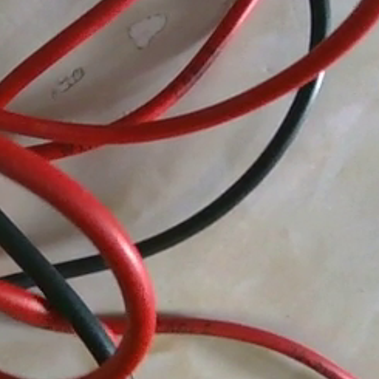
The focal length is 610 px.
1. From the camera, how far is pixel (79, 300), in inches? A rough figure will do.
3 inches
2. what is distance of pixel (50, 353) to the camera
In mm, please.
112 millimetres
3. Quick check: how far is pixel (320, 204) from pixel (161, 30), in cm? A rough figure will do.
4 centimetres
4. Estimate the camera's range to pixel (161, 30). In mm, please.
106 millimetres
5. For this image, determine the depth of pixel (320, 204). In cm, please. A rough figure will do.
12 centimetres
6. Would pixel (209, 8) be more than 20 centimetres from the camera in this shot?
Nope
